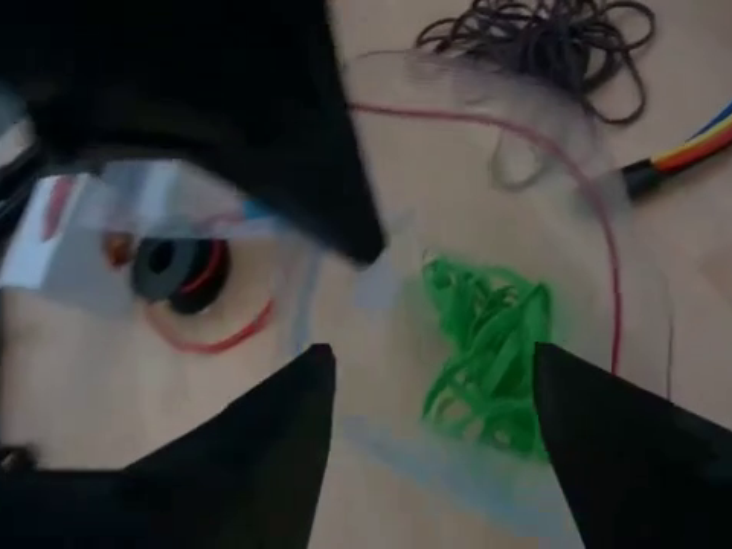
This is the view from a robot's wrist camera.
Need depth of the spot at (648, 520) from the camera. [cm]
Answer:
6.4cm
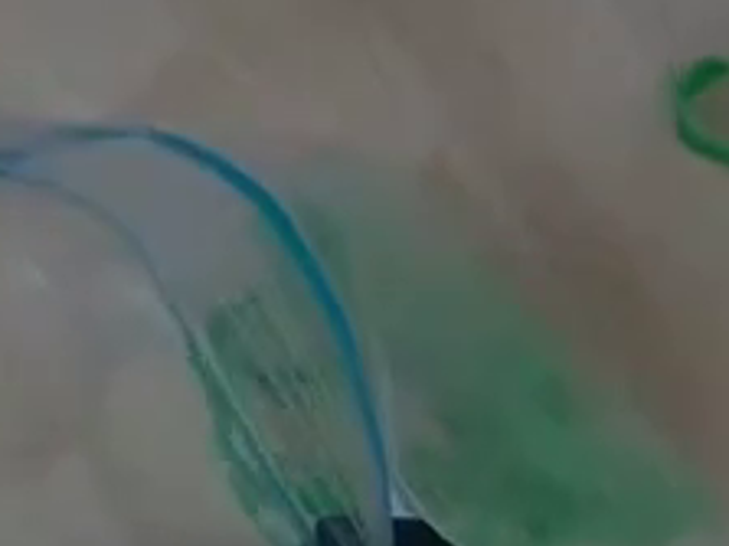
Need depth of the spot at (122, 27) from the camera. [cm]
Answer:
27.2cm
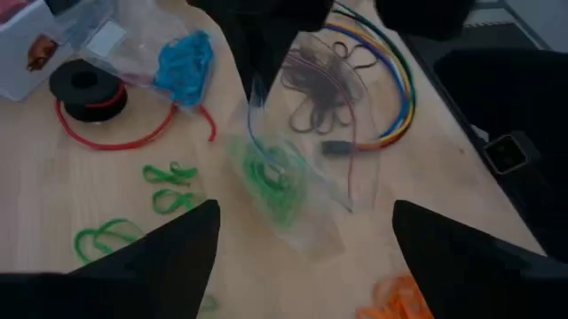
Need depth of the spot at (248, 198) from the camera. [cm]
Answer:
31.8cm
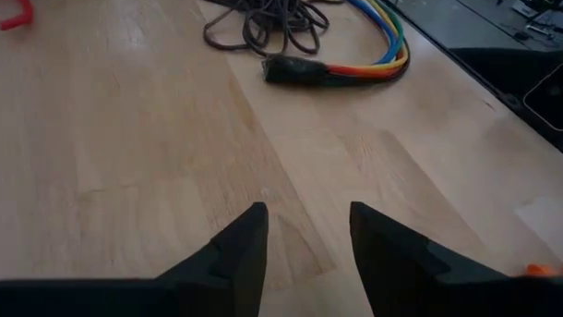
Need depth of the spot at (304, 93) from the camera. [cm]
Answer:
19.4cm
